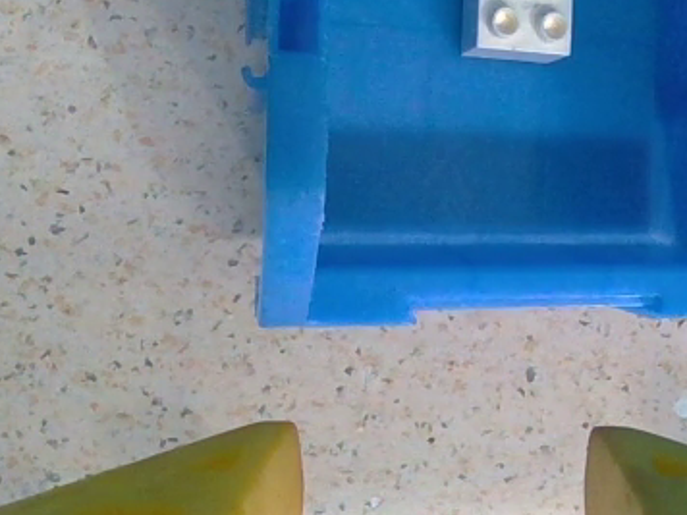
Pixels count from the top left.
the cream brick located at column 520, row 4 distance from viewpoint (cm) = 22.6
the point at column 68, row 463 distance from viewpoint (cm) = 24.8
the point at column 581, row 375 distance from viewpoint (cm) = 26.7
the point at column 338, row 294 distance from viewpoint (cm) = 19.5
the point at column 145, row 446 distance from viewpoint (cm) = 25.0
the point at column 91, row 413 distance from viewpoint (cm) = 24.7
